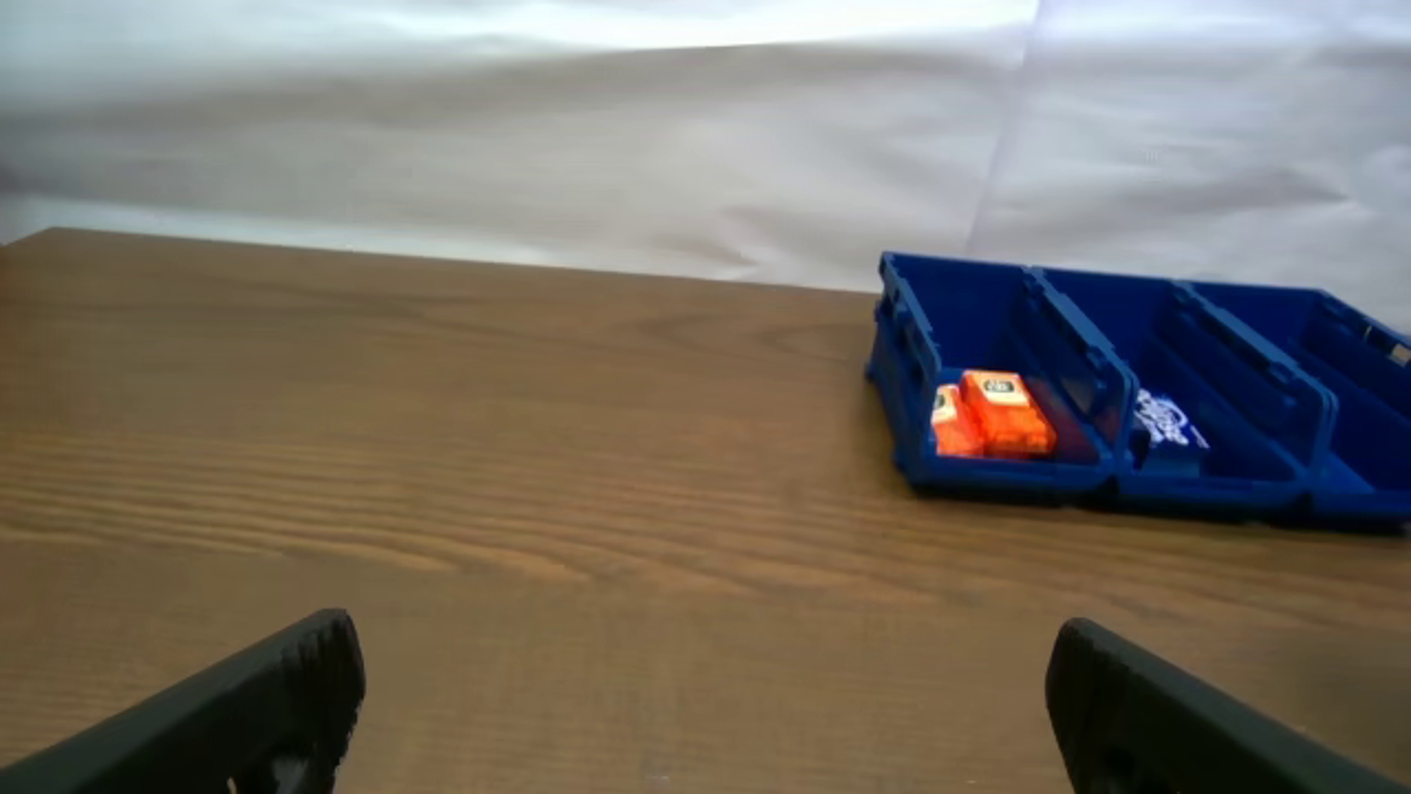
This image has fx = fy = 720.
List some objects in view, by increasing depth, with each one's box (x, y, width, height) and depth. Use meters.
- blue plastic bin: [1041, 269, 295, 245]; 0.384 m
- orange packet: [961, 371, 95, 88]; 0.392 m
- dark blue packet: [1133, 388, 77, 86]; 0.402 m
- orange packet: [930, 384, 53, 73]; 0.408 m
- blue plastic bin: [1195, 282, 216, 239]; 0.423 m
- blue plastic bin: [866, 254, 265, 244]; 0.491 m

